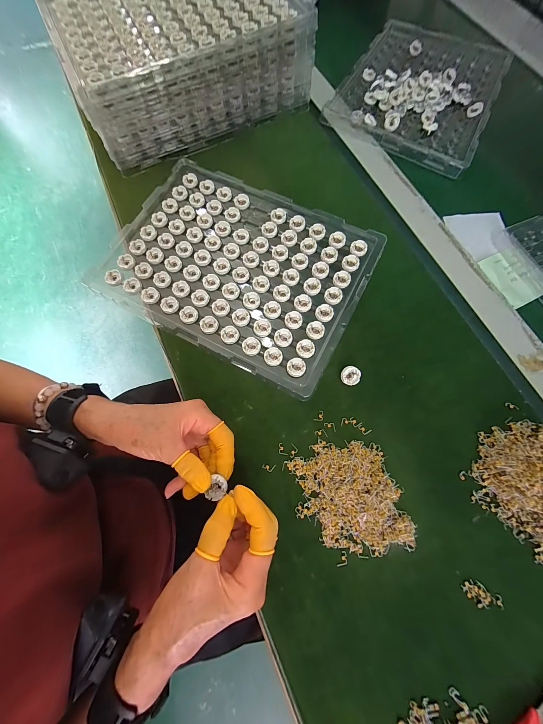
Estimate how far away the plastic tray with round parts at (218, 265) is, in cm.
35.4
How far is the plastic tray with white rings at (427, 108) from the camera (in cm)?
46.0
